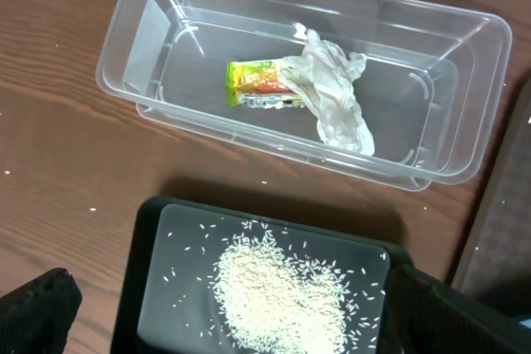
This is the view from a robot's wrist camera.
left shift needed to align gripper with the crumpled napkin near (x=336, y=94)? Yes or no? No.
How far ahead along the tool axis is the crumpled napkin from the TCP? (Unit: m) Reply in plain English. The forward offset of the crumpled napkin from the gripper's fingertips along the approach axis is 0.24 m.
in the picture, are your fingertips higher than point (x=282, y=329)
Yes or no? Yes.
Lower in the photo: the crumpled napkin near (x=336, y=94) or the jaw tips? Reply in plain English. In the photo, the jaw tips appear lower than the crumpled napkin near (x=336, y=94).
